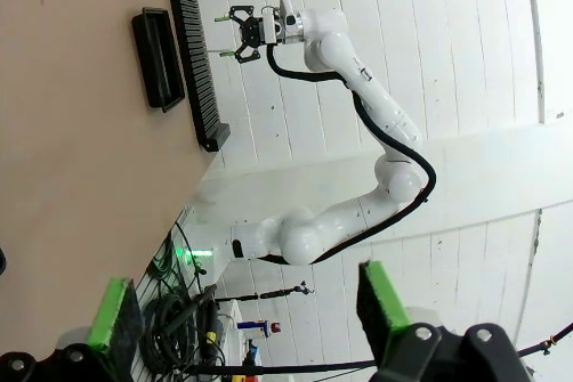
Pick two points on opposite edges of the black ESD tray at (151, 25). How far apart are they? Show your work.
True size ≈ 19.0 cm
Edges: (148, 8), (168, 109)
Size in the image = √((168 − 148)² + (109 − 8)²) = 103 px
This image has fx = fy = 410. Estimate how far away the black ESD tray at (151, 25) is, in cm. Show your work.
Distance from the camera = focal length × true size / size in the image = 410 × 19.0 / 103 = 75.6 cm
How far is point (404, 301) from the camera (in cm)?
238.0
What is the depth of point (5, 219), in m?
0.320
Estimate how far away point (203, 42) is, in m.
1.077
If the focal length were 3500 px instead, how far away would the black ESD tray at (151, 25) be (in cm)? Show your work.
Distance from the camera = focal length × true size / size in the image = 3500 × 19.0 / 103 = 645.6 cm
